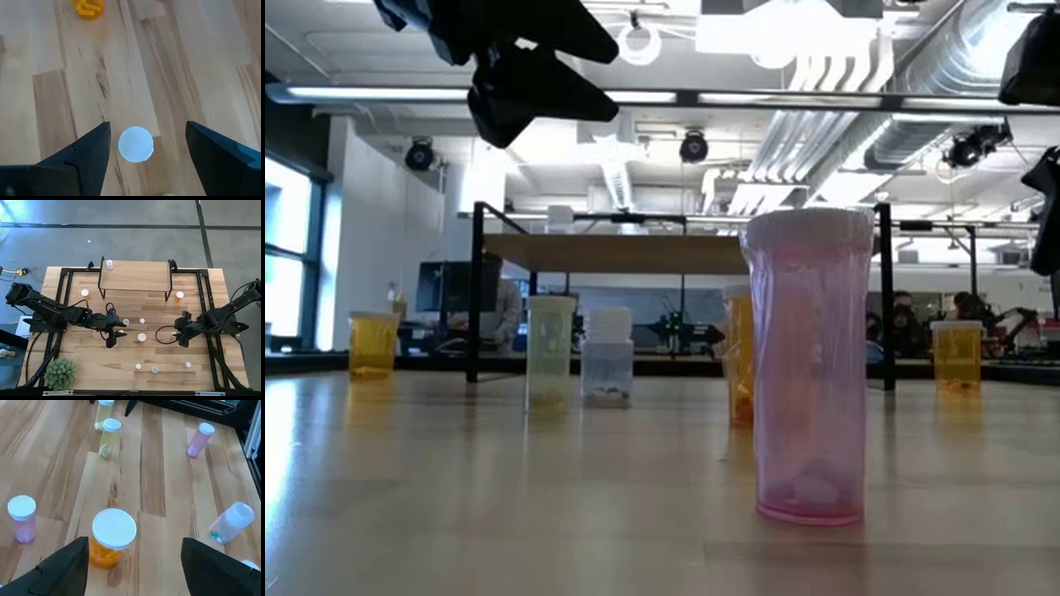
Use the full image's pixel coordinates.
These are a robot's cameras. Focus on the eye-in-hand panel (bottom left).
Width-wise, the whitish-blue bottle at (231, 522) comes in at 3.4 cm.
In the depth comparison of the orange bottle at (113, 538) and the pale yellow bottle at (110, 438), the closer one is the orange bottle.
